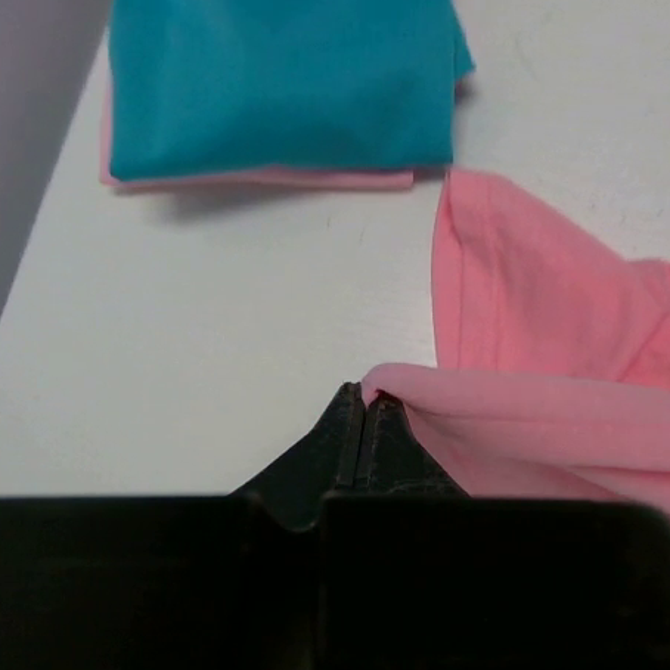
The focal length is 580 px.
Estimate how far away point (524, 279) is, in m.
0.331
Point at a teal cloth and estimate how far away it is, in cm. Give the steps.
Location: (306, 71)
Edges: (112, 78), (456, 78)
Apparent size = 456 - 112 = 344 px
Physical size ~ 20.1 cm
Distance from the camera = focal length * physical size / apparent size = 580 * 20.1 / 344 = 33.9 cm
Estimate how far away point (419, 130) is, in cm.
33.4
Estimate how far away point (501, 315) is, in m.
0.336
